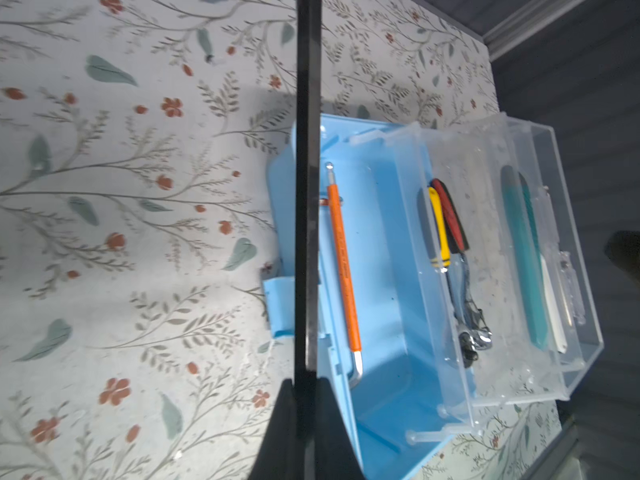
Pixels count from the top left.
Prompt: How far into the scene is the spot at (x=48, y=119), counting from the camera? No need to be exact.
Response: About 17 centimeters.

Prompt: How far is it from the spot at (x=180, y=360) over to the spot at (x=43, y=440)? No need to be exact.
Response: About 8 centimeters.

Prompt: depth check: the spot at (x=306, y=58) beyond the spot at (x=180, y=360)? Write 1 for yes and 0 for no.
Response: 0

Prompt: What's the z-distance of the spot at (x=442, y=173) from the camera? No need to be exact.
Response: About 28 centimeters.

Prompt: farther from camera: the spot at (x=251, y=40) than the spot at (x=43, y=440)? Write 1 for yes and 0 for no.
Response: 1

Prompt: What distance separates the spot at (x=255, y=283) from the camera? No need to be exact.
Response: About 23 centimeters.

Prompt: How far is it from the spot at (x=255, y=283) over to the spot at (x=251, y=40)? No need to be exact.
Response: About 22 centimeters.

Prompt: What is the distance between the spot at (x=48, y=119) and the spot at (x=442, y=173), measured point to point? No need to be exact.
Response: About 32 centimeters.

